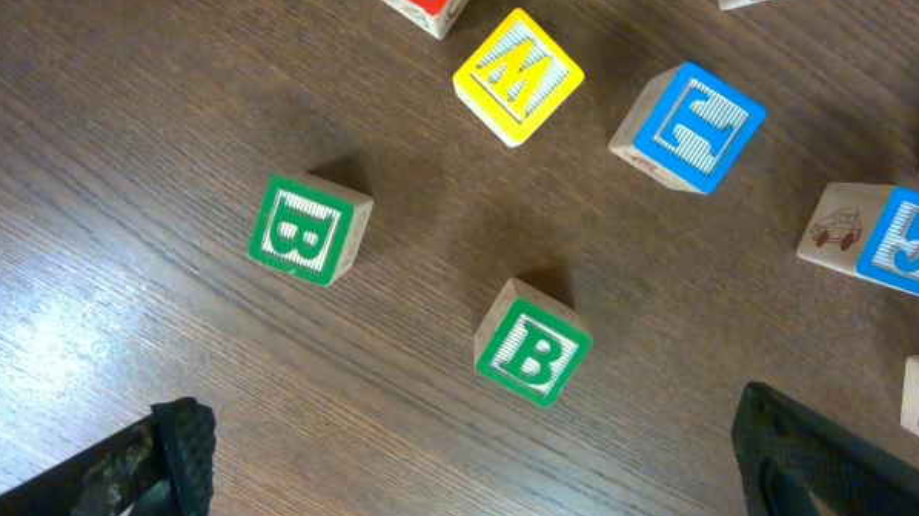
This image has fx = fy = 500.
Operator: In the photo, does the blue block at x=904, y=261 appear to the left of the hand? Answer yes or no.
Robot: No
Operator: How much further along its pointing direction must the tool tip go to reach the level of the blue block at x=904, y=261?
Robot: 68mm.
